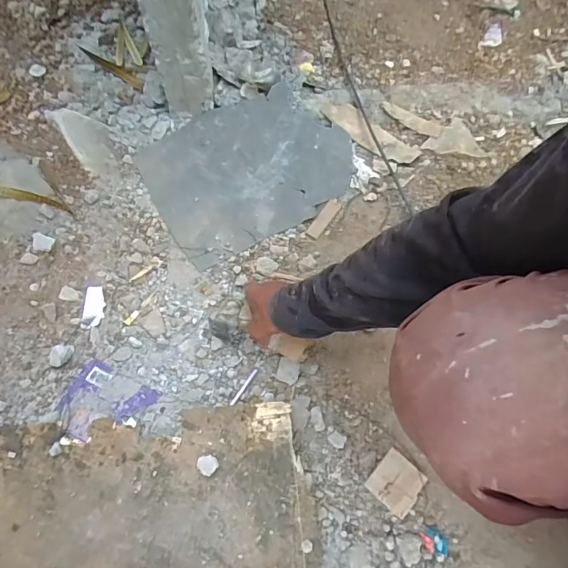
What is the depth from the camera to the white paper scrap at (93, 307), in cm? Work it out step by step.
Edge pixels: (95, 286), (90, 328)
Real size across the line of sight ≈ 7.2 cm
Size in pixels = sqrt((95 - 90)^2 + (328 - 286)^2) = 42 px
Focal length ≈ 450 px
Depth = focal length * real size / size in pixels = 450 * 7.2 / 42 = 77.1 cm
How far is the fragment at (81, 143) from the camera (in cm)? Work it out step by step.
Edge pixels: (62, 108), (109, 173)
Real size across the line of sight ≈ 16.5 cm
Size in pixels = sqrt((109 - 62)^2 + (173 - 108)^2) = 80 px
Depth = focal length * real size / size in pixels = 450 * 16.5 / 80 = 92.8 cm
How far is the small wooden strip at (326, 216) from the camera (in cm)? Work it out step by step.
Edge pixels: (338, 200), (310, 237)
Real size across the line of sight ≈ 8.7 cm
Size in pixels = sqrt((338 - 310)^2 + (237 - 200)^2) = 46 px
Depth = focal length * real size / size in pixels = 450 * 8.7 / 46 = 85.1 cm
